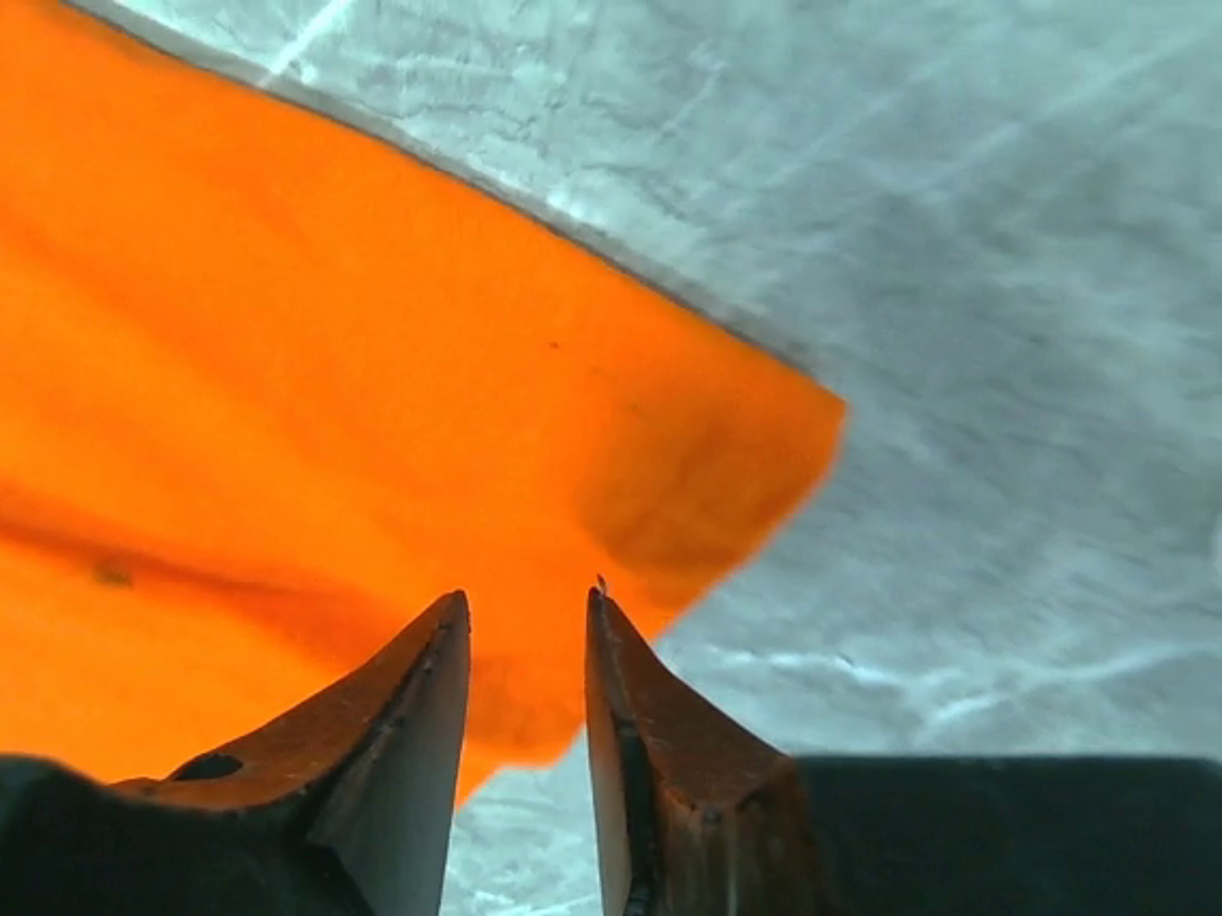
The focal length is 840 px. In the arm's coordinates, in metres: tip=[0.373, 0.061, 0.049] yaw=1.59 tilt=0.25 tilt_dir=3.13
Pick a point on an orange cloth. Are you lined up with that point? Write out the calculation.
Orange cloth: pixel (221, 384)
Spot straight below the gripper: (529, 492)
Gap right in the picture ~ -0.058 m
Gap up in the picture ~ 0.027 m
Picture right, in the arm's axes = (cos(yaw), sin(yaw)) = (cos(1.59), sin(1.59)) = (-0.019, 1.000)
Picture up, in the arm's axes = (-sin(yaw), cos(yaw)) = (-1.000, -0.019)
Move = gap right * picture right + gap up * picture up = -0.058 * (-0.019, 1.000) + 0.027 * (-1.000, -0.019) = (-0.026, -0.059) m
Goal = tip + move = (0.373, 0.061) + (-0.026, -0.059) = (0.347, 0.002) m
Distance to move = sqrt((-0.026)**2 + (-0.059)**2) = 0.064 m
Lined up (within 0.02 m)? 0.064 >= 0.02, so no
